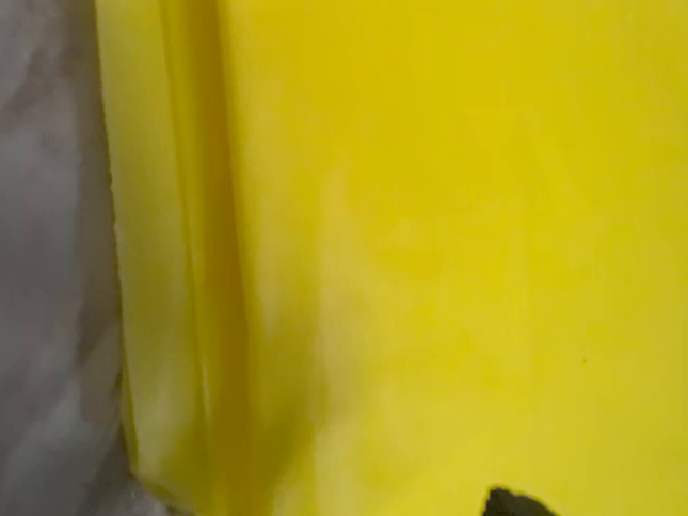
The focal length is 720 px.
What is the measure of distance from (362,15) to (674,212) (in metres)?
0.090

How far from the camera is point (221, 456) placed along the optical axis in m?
0.121

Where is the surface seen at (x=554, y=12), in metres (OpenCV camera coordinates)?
(0.038, -0.045, 0.147)

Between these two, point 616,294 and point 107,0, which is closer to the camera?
point 107,0

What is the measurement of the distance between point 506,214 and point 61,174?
8.2 centimetres

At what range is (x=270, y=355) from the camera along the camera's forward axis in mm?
119

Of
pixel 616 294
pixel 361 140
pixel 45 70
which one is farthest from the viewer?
pixel 616 294

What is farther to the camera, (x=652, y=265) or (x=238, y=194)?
(x=652, y=265)

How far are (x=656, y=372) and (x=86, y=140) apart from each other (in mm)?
130

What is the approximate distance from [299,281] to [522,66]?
5.9cm

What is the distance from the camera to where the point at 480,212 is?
14.2cm

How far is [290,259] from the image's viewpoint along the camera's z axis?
0.119m

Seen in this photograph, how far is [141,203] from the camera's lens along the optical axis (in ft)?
0.361

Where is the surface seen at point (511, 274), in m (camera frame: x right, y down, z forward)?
(0.029, 0.002, 0.149)

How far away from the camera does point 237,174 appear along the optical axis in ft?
0.364

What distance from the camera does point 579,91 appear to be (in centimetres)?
15.3

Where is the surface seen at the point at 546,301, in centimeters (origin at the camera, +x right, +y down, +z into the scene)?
(3.6, 0.6, 15.5)

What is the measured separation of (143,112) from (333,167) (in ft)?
0.106

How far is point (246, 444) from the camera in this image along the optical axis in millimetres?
122

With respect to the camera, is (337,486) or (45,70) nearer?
(45,70)

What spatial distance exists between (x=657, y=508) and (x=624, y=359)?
0.035 meters

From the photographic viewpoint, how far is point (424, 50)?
0.128m

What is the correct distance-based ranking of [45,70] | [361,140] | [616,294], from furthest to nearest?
1. [616,294]
2. [361,140]
3. [45,70]
